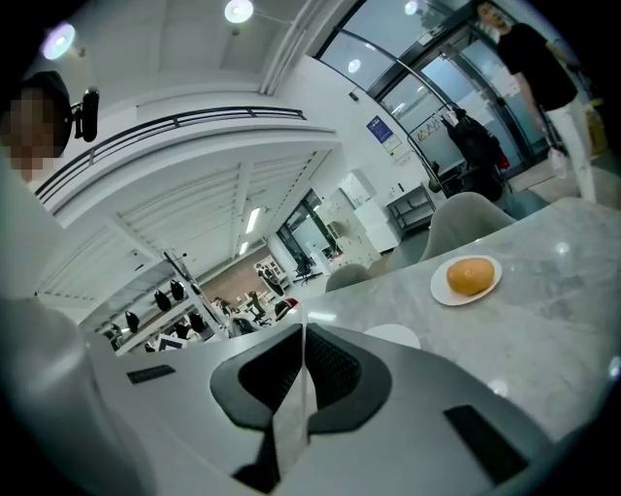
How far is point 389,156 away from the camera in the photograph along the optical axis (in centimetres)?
219.6

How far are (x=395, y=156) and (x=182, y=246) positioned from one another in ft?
15.499

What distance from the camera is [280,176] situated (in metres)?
3.192

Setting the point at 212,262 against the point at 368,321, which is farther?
the point at 212,262

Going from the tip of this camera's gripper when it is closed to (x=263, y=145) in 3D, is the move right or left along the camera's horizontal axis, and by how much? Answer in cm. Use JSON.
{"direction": "left", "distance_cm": 55.2}

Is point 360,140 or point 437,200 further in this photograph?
point 360,140

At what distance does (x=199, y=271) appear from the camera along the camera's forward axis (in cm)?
401.3

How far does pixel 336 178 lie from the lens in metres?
3.182

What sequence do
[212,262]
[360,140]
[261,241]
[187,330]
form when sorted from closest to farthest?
[187,330], [360,140], [212,262], [261,241]

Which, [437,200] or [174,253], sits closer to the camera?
[174,253]

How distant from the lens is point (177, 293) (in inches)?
50.38

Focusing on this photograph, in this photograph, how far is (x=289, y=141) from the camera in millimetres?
1861

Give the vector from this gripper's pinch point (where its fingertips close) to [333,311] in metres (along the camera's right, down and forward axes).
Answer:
(0.105, 0.156, 0.388)

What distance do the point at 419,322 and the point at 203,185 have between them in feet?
8.870

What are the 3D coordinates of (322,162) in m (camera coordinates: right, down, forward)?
(0.406, -2.178, 3.187)

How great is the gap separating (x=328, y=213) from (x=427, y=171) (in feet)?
7.081

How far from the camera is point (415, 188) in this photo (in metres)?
2.045

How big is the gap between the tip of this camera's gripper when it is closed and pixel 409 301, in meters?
0.319

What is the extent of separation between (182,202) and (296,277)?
3.813 m

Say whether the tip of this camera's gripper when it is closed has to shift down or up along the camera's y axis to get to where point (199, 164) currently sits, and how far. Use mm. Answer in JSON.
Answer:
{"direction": "up", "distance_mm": 1022}

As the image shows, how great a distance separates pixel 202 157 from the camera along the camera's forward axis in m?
1.199

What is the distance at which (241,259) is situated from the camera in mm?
4771

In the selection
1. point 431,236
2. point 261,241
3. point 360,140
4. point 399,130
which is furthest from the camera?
point 261,241

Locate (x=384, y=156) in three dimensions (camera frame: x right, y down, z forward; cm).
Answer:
(147.1, -179.7, 225.2)

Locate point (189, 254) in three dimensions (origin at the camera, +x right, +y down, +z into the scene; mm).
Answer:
(-3034, 42, 3258)

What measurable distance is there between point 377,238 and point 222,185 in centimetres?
301.3

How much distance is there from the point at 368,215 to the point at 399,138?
1.540 m
